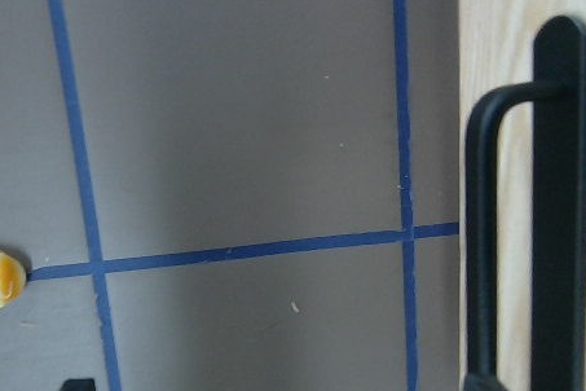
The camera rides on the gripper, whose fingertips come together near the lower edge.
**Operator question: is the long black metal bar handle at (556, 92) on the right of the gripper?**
yes

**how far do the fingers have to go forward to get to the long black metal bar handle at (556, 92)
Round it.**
12 cm

